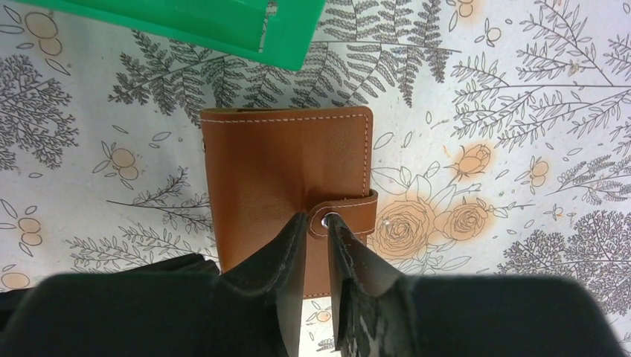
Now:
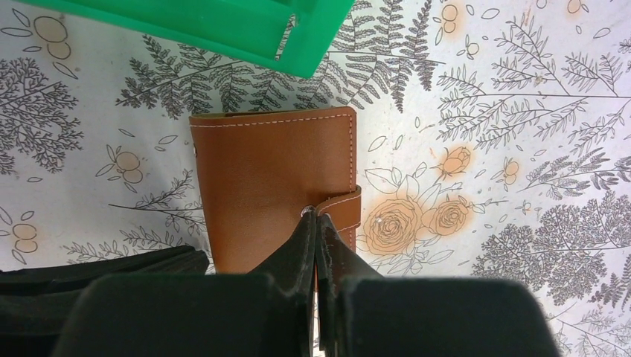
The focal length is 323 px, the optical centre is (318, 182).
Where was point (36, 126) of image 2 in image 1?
[34, 123]
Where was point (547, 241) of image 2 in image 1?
[582, 250]
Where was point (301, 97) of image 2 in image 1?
[299, 91]
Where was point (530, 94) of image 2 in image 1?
[564, 84]
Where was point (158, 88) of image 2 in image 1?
[150, 84]
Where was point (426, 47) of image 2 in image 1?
[438, 34]
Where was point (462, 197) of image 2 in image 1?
[481, 200]
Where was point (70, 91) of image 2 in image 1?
[63, 88]
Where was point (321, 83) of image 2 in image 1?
[319, 76]
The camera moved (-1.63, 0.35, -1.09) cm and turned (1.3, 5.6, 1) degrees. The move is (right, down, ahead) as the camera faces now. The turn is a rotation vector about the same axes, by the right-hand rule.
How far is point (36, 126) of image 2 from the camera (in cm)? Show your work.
Same point in image 1: (34, 123)
Lens distortion: small
Corrected for the turn = (34, 123) rotated by (-1.3, -5.6, -1) degrees = (-27, 131)
Parallax in x = -27 - 36 = -63 px
Pixels from centre = -27 - 318 = -345 px
Depth = (focal length * move right - pixels from centre * move ahead) / parallax = (323 * (-1.63) - (-345) * (-1.09)) / (-63) = (-526.49 - 376.05) / (-63) = -902.54 / (-63) = 14.3 cm
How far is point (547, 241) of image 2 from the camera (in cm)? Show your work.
Same point in image 1: (582, 250)
Lens distortion: small
Corrected for the turn = (582, 250) rotated by (-1.3, -5.6, -1) degrees = (535, 249)
Parallax in x = 535 - 547 = -12 px
Pixels from centre = 535 - 318 = 217 px
Depth = (focal length * move right - pixels from centre * move ahead) / parallax = (323 * (-1.63) - 217 * (-1.09)) / (-12) = (-526.49 - (-236.53)) / (-12) = -289.96 / (-12) = 24.2 cm
